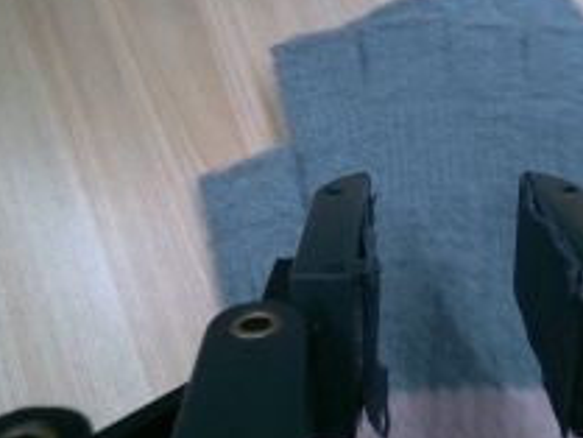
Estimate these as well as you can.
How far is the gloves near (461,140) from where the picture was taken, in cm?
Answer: 14.8
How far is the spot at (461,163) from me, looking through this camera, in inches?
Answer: 5.8
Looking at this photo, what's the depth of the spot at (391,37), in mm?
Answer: 160
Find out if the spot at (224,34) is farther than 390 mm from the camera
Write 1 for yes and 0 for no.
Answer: 0
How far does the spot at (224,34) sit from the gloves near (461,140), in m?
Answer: 0.085
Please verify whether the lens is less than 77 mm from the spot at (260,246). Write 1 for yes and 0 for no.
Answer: 0
